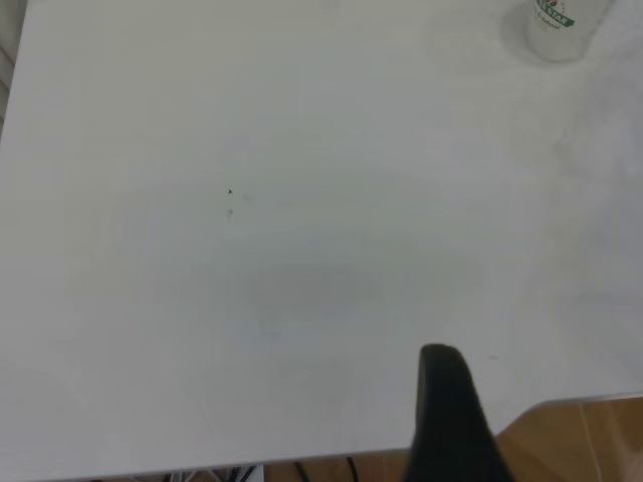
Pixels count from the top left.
Query: Answer this for the image: the surface at x=167, y=414 closer to the camera than the surface at x=78, y=204?
Result: yes
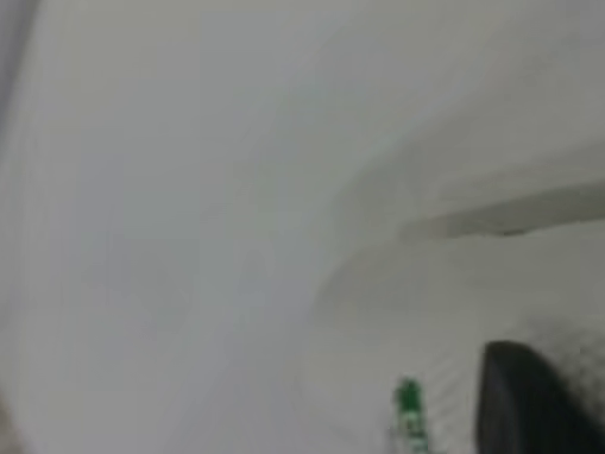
Query: Answer this for the image: the surface at x=63, y=428 closer to the camera than the surface at x=527, y=136?
Result: no
